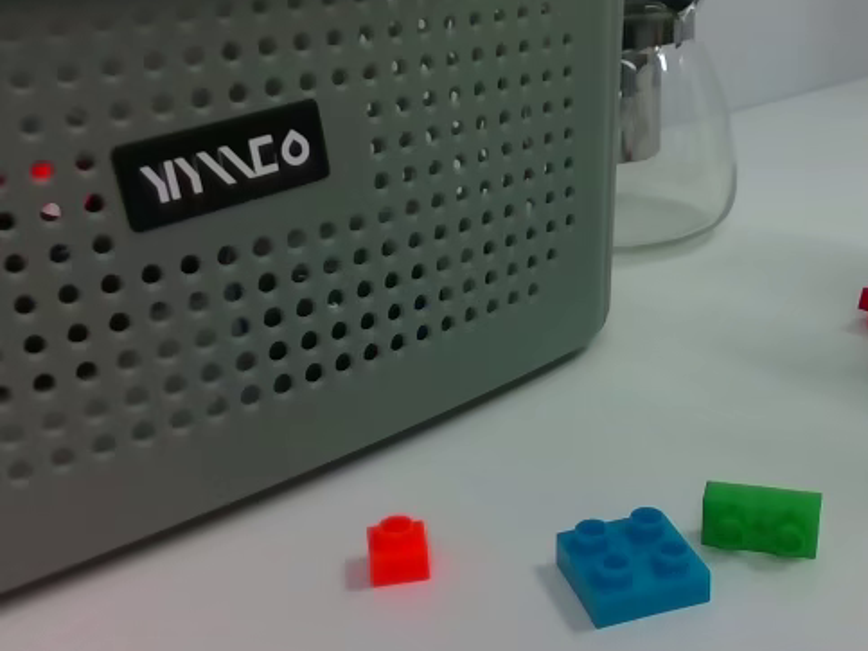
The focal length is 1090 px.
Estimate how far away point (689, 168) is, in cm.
55.0
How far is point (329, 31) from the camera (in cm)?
29.6
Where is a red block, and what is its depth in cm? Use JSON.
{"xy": [398, 542], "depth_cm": 29.4}
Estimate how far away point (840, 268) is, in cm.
51.7
